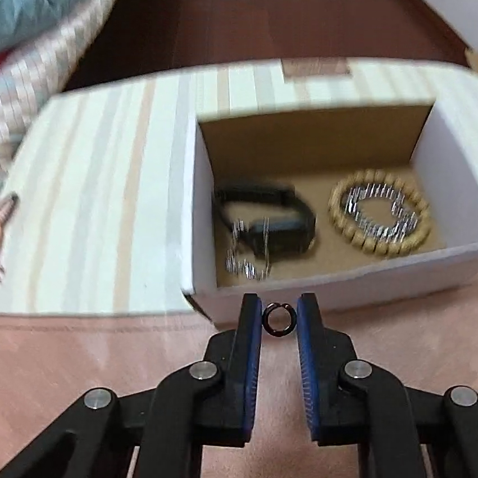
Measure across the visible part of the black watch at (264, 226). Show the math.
Real size ≈ 5.5 cm
Opposite edges: (264, 183), (264, 257)
Size in pixels = 257 − 183 = 74 px
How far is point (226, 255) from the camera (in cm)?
24.1
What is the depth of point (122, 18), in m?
1.39
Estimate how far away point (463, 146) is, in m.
0.20
